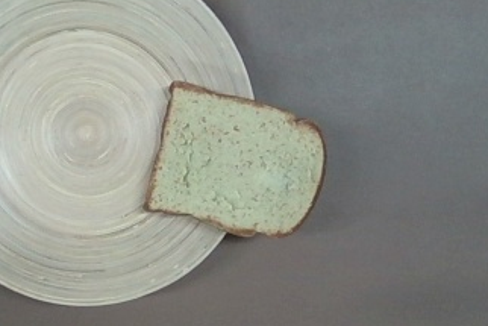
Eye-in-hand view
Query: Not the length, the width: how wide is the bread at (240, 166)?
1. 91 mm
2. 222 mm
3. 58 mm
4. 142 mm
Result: 4.
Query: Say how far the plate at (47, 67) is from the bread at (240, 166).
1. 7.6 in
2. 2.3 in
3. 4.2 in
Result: 1.
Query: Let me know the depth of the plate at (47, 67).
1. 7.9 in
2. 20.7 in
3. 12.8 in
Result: 2.
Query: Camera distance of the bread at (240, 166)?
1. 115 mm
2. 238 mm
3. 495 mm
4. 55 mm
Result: 3.
